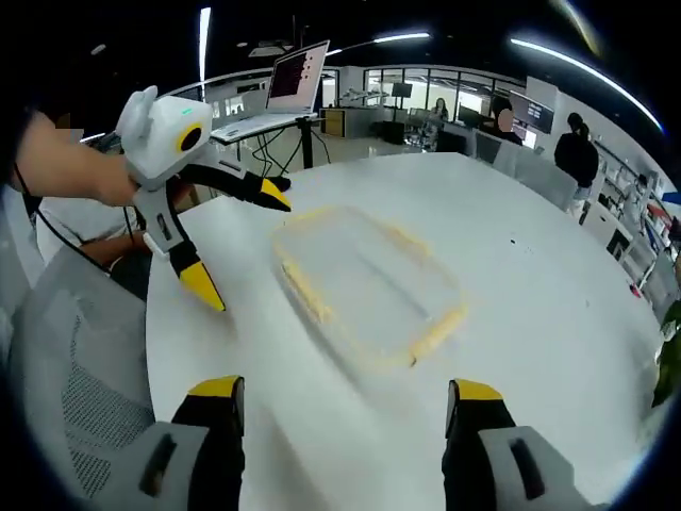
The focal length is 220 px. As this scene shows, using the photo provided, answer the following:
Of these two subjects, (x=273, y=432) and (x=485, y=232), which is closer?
(x=273, y=432)

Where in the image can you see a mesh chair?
[63,351]

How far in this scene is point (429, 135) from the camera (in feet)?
12.773

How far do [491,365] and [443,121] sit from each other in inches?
185.35

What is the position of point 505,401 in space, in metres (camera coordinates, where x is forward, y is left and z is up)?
(0.149, -0.161, -0.127)

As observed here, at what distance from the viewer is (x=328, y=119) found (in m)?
4.090

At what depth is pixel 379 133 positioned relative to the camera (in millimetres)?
4252

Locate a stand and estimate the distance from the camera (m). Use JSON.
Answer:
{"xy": [306, 143], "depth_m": 0.717}

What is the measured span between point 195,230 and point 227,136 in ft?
0.858

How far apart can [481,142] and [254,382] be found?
2.106 metres

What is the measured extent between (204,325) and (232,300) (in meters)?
0.046

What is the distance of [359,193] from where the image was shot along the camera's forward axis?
446mm

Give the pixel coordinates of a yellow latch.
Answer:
(303, 290)

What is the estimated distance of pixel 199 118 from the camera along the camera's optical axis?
0.120 metres

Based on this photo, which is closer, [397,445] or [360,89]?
[397,445]

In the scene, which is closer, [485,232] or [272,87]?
[485,232]

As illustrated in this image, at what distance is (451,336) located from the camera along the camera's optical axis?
0.687 feet

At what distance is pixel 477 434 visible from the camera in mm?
54

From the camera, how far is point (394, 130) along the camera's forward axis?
12.954 ft

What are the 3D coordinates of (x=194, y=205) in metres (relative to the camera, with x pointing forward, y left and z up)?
(1.474, 1.197, 0.544)
